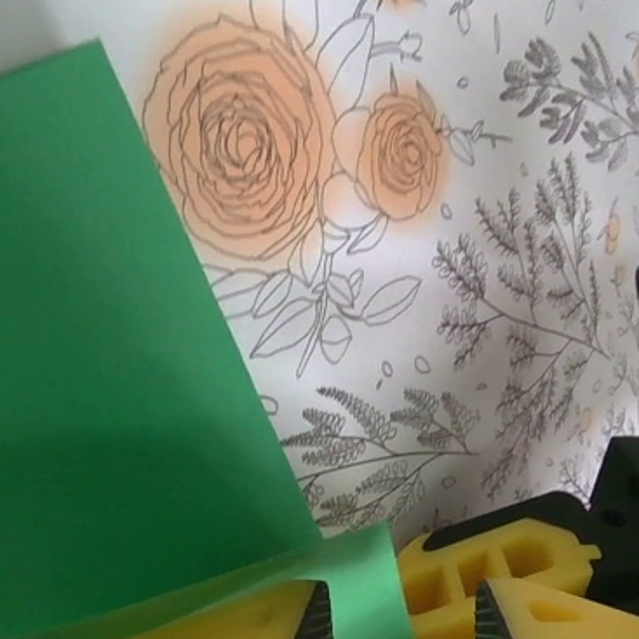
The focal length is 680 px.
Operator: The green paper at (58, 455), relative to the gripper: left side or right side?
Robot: left
